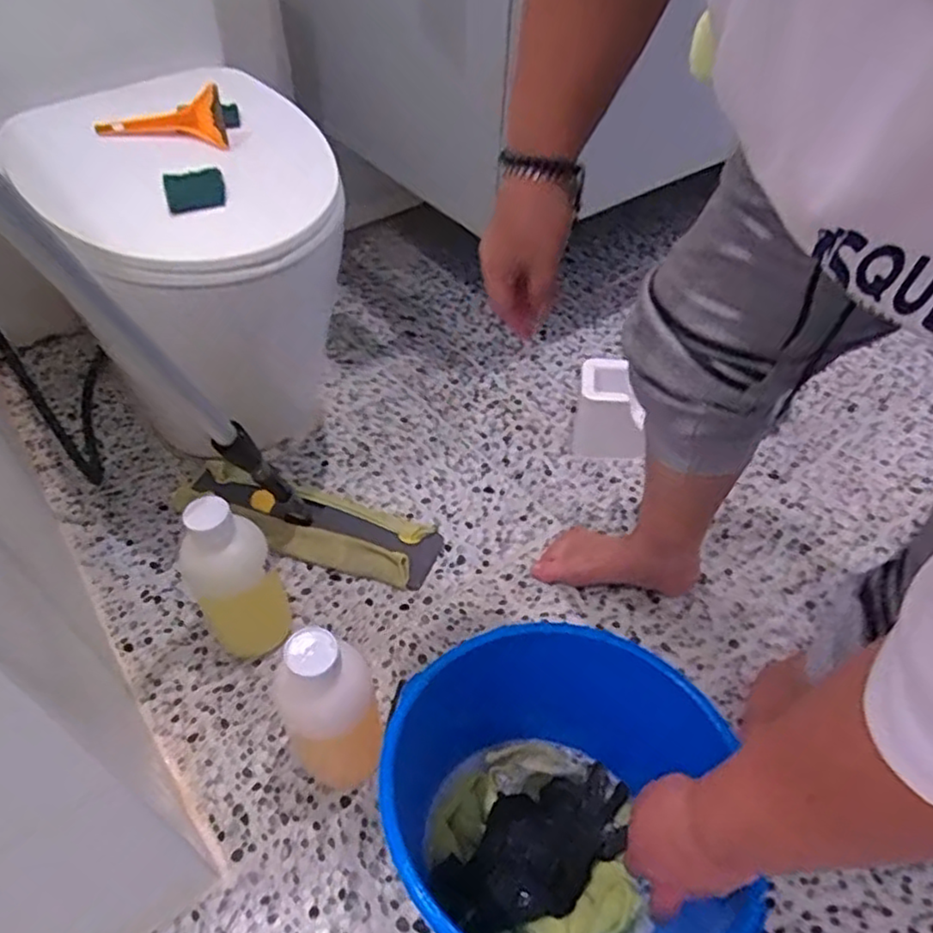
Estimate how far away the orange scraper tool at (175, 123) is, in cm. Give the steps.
Edges: (96, 134), (222, 108)
Real span across the line of sight: about 14.4 cm
Span in pixels = sqrt((222 - 96)^2 + (134 - 108)^2) = 129 px
Focal length: about 680 px
Depth = focal length * real span / span in pixels = 680 * 14.4 / 129 = 75.9 cm
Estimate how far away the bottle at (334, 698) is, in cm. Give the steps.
Edges: (301, 628), (356, 787)
Real span across the line of sight: about 16.6 cm
Span in pixels = sqrt((356 - 301)^2 + (787 - 628)^2) = 168 px
Depth = focal length * real span / span in pixels = 680 * 16.6 / 168 = 67.2 cm
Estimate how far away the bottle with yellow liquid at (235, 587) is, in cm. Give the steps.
Edges: (199, 496), (260, 656)
Real span across the line of sight: about 19.7 cm
Span in pixels = sqrt((260 - 199)^2 + (656 - 496)^2) = 171 px
Depth = focal length * real span / span in pixels = 680 * 19.7 / 171 = 78.3 cm
